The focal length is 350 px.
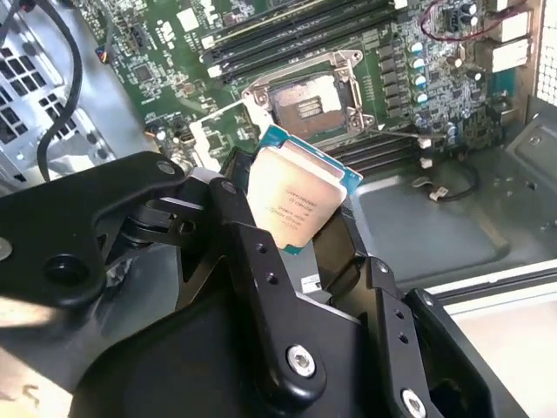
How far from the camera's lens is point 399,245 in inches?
10.61

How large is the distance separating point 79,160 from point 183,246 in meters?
0.174

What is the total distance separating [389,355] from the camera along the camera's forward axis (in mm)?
77

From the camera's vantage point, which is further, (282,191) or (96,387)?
(282,191)

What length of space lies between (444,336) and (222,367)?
2.78 inches

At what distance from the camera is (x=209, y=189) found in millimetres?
109

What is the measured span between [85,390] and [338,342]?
53 millimetres

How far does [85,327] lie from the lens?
0.062 metres

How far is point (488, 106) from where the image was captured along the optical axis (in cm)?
29.2

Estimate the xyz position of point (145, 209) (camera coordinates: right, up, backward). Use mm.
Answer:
(-37, 0, -97)

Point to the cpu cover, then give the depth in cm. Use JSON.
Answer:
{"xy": [355, 93], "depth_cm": 28.6}

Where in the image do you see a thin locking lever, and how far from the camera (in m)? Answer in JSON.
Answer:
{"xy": [383, 132], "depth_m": 0.307}

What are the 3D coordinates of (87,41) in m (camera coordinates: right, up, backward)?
(-0.156, 0.137, -0.279)

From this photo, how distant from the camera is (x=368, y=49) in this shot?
10.62 inches

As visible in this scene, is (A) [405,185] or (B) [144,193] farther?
(A) [405,185]

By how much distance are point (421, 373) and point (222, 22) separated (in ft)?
0.872

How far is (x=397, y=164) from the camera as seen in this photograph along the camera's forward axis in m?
0.326

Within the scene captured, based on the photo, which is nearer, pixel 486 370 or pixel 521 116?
pixel 486 370

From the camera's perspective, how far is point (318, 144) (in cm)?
31.4
